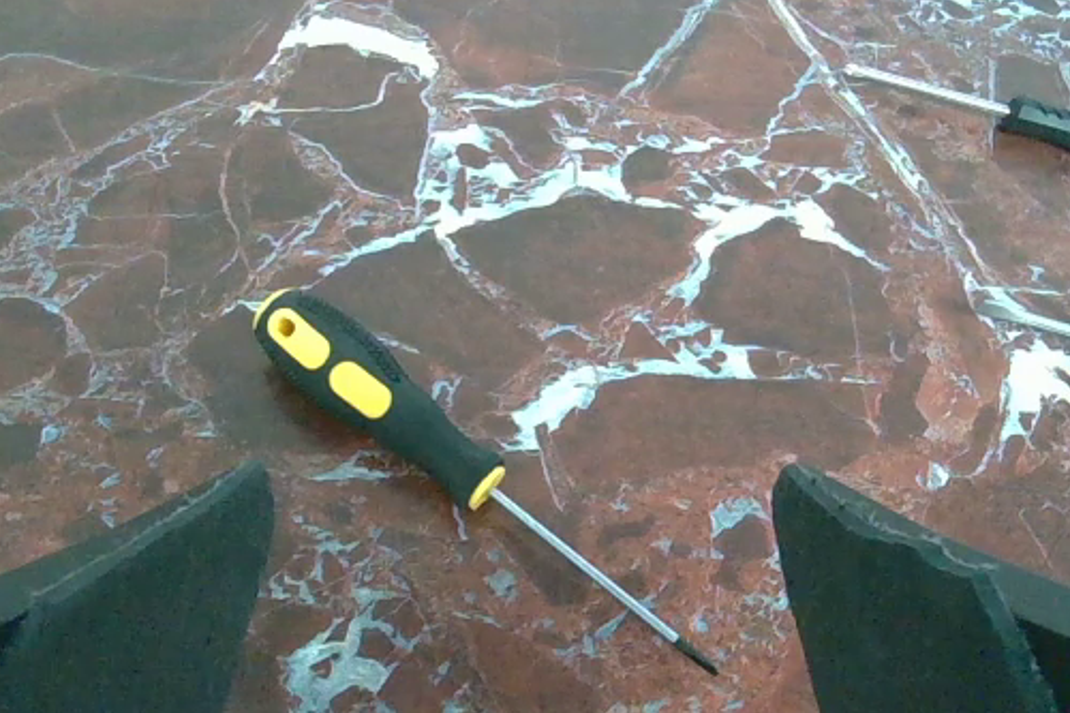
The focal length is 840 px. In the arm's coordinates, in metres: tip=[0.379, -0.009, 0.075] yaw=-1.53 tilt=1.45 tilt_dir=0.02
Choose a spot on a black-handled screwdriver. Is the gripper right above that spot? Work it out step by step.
Black-handled screwdriver: at (319, 347)
Going straight down, the gripper lands at: (459, 615)
Error right in the image ~ -0.042 m
Error up in the image ~ 0.065 m
Image right, in the arm's axes = (cos(yaw), sin(yaw)) = (cos(-1.53), sin(-1.53)) = (0.041, -0.999)
Image up, in the arm's axes = (-sin(yaw), cos(yaw)) = (0.999, 0.041)
Move = error right * image right + error up * image up = -0.042 * (0.041, -0.999) + 0.065 * (0.999, 0.041) = (0.063, 0.045) m
Goal = tip + move = (0.379, -0.009) + (0.063, 0.045) = (0.442, 0.036) m
Length of the move = sqrt(0.063**2 + 0.045**2) = 0.077 m
Lined up (within 0.02 m)? 0.077 >= 0.02, so no
